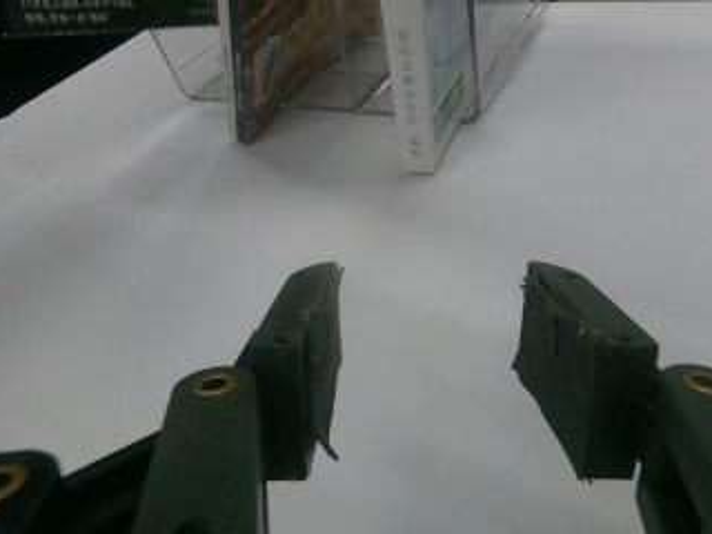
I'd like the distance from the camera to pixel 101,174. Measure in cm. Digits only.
32.9

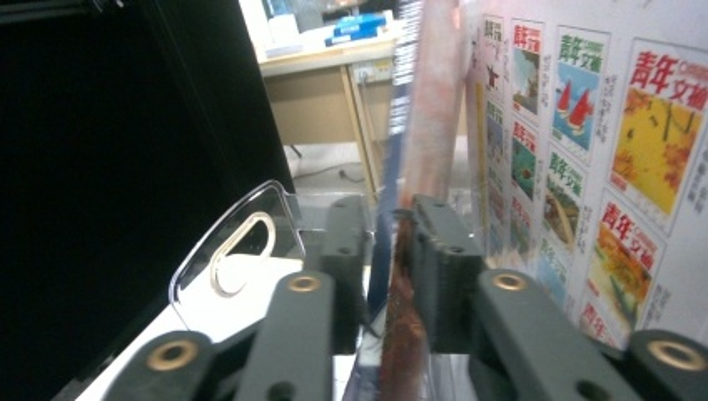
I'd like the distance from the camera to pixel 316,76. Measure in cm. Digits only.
155.4

